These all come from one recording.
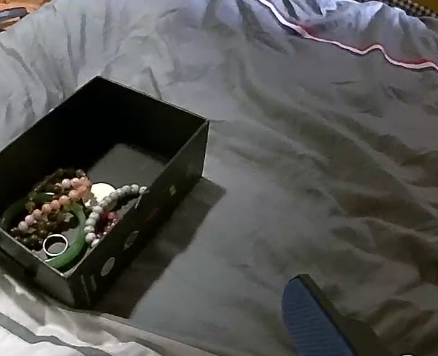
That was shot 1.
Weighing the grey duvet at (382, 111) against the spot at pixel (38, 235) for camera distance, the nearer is the spot at pixel (38, 235).
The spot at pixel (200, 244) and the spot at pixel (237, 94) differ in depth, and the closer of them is the spot at pixel (200, 244).
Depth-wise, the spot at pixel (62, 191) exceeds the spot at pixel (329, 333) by 22.9 centimetres.
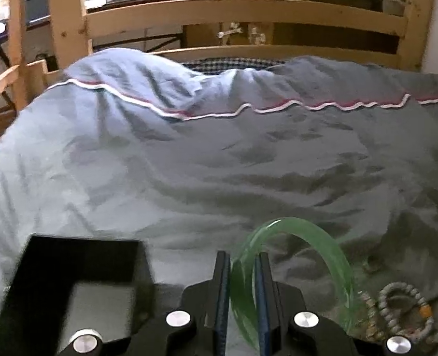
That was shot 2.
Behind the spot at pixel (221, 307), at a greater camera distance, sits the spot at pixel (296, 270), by 19.6 centimetres.
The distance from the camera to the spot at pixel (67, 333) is 22.8 centimetres.
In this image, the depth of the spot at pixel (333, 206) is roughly 33.4 centimetres.
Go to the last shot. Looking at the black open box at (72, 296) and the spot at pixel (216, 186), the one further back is the spot at pixel (216, 186).
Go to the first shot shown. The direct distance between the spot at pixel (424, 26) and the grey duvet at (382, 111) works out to 29.6 centimetres.
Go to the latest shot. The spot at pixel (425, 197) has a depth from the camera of 31.9 centimetres.
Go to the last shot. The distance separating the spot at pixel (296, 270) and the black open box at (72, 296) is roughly 23.0 centimetres.
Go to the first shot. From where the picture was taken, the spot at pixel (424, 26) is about 60.9 centimetres away.
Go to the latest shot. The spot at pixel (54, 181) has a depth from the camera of 33.9 centimetres.
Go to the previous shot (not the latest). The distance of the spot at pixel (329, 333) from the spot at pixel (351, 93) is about 41.7 centimetres.
